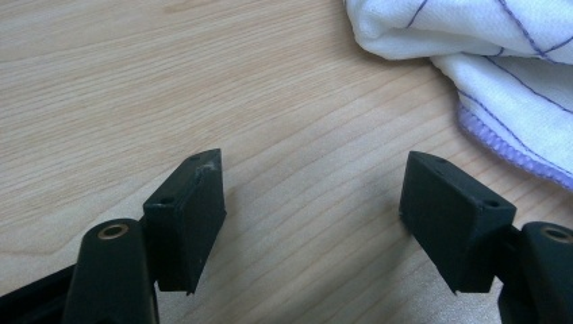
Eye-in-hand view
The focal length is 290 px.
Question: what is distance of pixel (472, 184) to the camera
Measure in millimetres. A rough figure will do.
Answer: 70

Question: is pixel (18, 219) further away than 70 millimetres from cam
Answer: yep

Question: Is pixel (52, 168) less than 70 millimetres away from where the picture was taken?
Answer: nope

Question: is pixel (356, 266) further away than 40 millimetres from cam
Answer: yep

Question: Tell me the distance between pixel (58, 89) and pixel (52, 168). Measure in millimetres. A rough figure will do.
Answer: 42

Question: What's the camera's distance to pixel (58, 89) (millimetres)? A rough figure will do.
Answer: 131

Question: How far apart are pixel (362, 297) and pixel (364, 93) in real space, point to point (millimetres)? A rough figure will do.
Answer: 84

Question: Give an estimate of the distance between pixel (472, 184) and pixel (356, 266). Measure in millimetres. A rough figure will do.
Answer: 44

